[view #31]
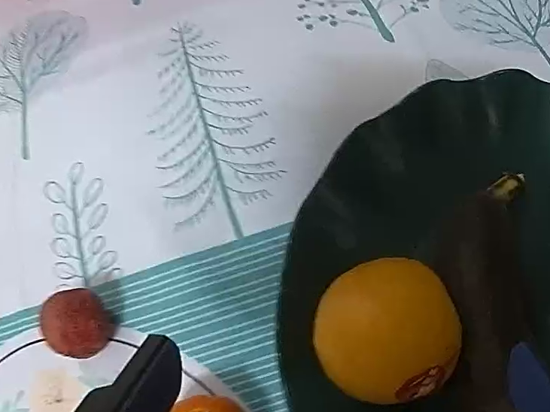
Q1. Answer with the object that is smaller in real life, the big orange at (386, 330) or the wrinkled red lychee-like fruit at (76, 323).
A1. wrinkled red lychee-like fruit

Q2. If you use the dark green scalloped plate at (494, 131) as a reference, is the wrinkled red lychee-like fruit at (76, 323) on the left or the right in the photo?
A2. left

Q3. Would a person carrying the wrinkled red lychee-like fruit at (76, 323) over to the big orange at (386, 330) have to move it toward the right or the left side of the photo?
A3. right

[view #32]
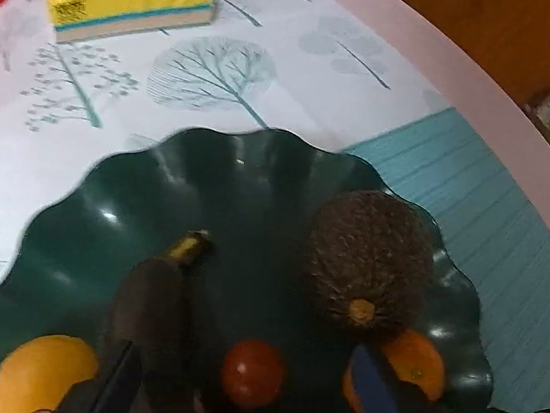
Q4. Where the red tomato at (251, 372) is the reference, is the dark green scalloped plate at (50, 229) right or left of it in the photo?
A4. left

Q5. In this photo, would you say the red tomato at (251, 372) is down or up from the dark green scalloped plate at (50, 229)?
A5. down

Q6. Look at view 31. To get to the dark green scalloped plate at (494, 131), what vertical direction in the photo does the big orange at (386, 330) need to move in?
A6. up

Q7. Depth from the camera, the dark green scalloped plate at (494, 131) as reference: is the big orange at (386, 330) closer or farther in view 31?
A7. closer

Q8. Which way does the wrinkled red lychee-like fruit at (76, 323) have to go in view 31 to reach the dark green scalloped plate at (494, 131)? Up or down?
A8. up

